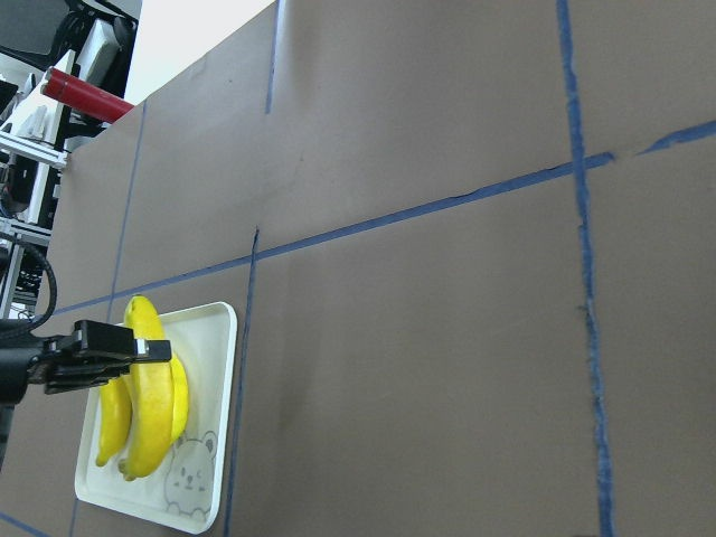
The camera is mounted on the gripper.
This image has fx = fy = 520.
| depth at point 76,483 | 0.804m |
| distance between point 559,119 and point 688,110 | 0.090m |
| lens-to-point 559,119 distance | 0.414m |
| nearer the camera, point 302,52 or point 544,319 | point 544,319 |
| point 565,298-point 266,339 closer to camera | point 565,298 |
